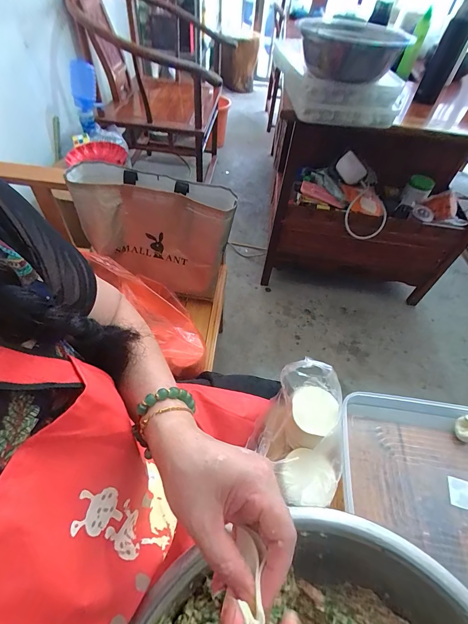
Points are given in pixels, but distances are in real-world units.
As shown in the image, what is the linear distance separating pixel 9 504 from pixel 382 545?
1.077 ft

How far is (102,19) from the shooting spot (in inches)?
58.56

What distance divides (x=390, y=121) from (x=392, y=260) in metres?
0.56

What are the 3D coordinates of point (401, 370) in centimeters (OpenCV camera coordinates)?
(65.6, 22.8, 120.5)

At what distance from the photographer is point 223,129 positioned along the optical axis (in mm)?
2371

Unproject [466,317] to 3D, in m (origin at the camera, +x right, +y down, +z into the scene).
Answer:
(1.081, 0.024, 1.432)

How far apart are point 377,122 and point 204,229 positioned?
20.20 inches

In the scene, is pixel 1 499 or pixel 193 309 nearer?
pixel 1 499

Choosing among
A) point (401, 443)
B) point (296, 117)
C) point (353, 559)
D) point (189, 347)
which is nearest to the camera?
point (353, 559)

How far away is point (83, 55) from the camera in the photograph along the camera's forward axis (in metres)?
1.29

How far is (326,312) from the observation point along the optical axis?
1.36 metres

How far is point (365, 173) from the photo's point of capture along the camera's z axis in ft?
3.87

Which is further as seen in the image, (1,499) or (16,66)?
(16,66)

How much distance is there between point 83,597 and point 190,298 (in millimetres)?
654

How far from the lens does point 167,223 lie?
0.72 m

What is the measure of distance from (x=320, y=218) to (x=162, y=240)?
2.070 ft

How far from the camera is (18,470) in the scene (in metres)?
0.19

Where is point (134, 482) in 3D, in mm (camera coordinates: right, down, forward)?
(-93, 159, 288)

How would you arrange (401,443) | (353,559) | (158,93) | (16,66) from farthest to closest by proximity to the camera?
(158,93), (16,66), (401,443), (353,559)

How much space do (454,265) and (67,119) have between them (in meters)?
1.97

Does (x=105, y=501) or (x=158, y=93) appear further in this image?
(x=158, y=93)

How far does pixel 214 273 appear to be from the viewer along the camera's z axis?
0.74m

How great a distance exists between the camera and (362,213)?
111.7 cm
